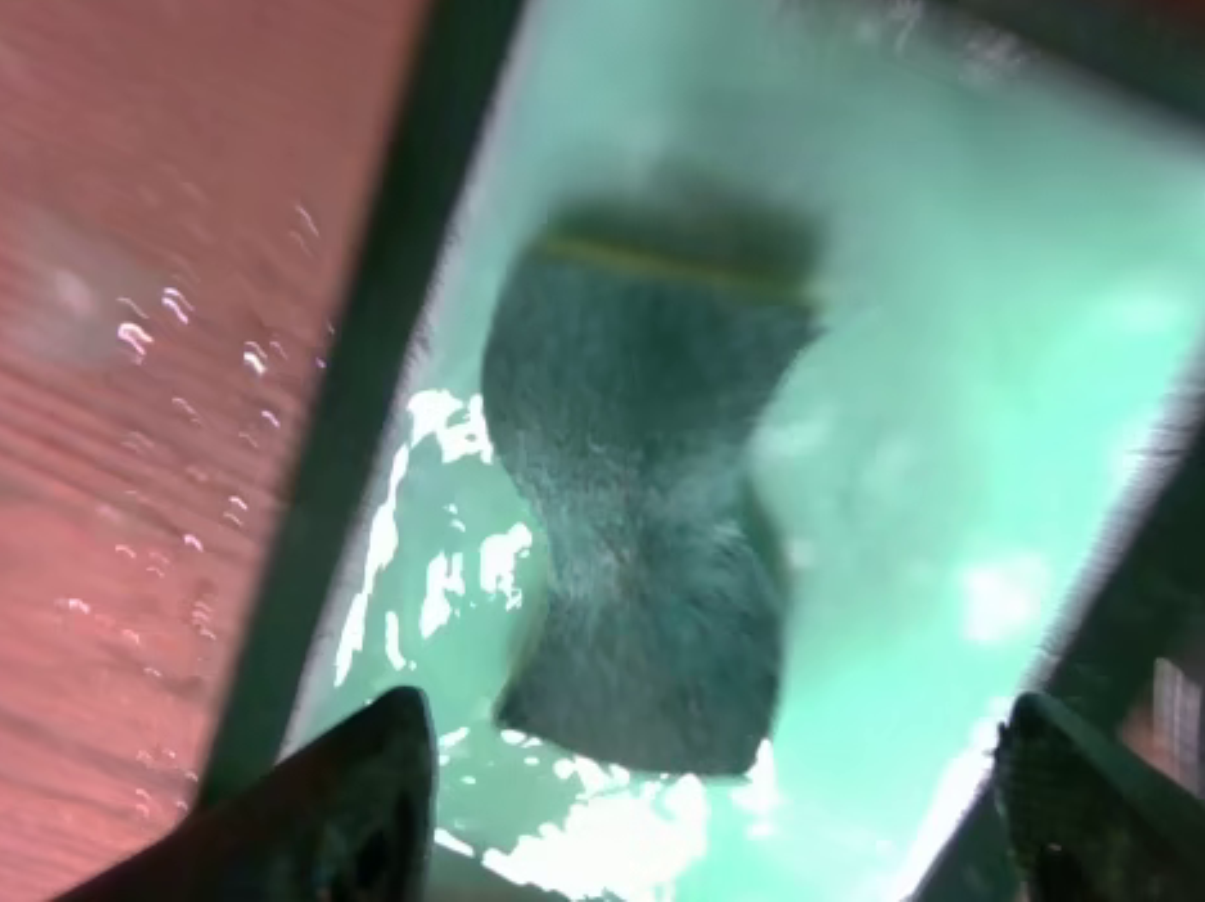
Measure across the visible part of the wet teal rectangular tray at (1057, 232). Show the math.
Actual size ≈ 19.1 cm
Edges: (342, 321), (1105, 547)
Apparent size = √((1105 − 342)² + (547 − 321)²) = 796 px
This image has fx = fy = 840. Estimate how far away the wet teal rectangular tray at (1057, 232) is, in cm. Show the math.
Depth = focal length × actual size ÷ apparent size = 840 × 19.1 ÷ 796 = 20.2 cm
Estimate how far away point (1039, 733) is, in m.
0.087
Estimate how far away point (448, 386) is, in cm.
19.4
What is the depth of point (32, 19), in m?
0.175
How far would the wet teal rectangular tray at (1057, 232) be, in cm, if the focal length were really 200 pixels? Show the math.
Depth = focal length × actual size ÷ apparent size = 200 × 19.1 ÷ 796 = 4.8 cm
